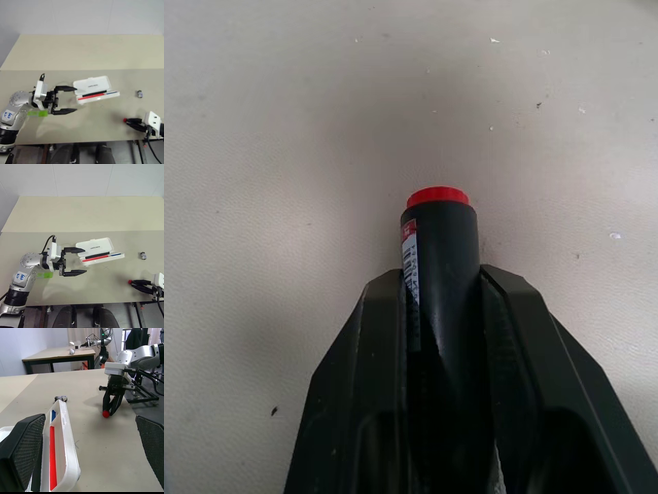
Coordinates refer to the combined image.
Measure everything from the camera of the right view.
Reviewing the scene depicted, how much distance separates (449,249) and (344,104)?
0.236 ft

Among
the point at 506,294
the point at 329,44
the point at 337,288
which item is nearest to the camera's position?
the point at 506,294

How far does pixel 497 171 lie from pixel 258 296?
0.076m

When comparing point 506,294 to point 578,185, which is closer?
point 506,294

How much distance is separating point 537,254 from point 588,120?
0.053 meters

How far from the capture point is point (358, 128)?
5.08 inches

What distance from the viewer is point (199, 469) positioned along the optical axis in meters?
0.086

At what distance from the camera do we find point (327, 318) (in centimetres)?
10.2

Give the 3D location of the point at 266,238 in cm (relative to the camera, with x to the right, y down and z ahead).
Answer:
(-4.0, -0.2, 11.2)

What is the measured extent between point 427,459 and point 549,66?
0.132m

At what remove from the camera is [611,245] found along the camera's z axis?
0.112 metres

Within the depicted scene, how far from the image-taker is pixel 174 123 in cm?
13.1

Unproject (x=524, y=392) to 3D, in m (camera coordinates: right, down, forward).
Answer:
(0.017, 0.022, 0.062)

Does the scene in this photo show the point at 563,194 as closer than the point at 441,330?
No

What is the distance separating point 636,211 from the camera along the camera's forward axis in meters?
0.117

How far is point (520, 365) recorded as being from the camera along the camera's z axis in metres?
0.064

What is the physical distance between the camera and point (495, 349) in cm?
7.6
